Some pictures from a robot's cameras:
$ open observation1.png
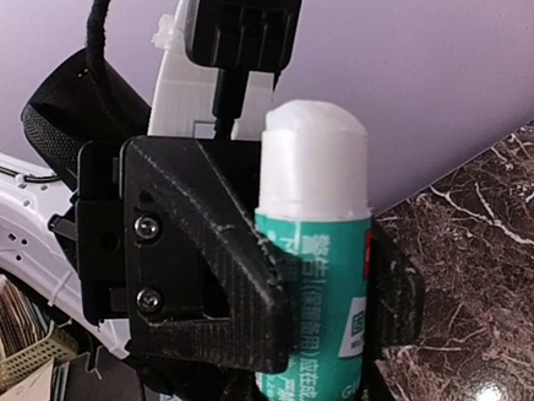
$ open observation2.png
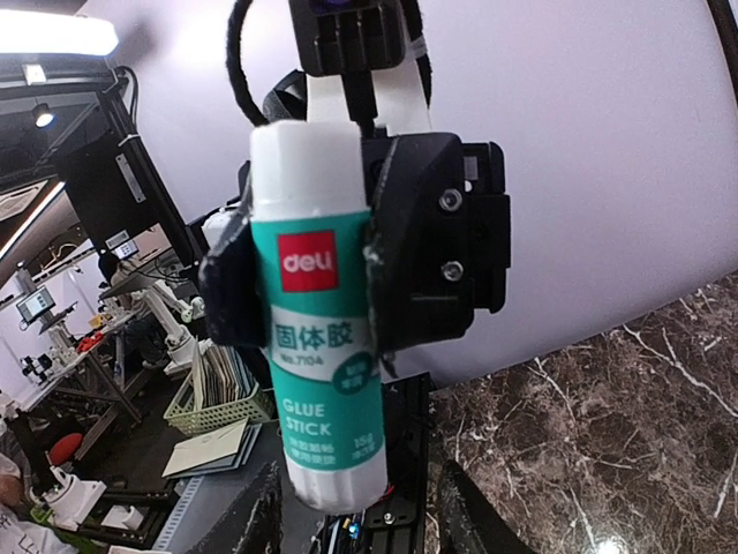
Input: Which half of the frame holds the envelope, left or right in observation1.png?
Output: left
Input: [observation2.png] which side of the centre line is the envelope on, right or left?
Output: left
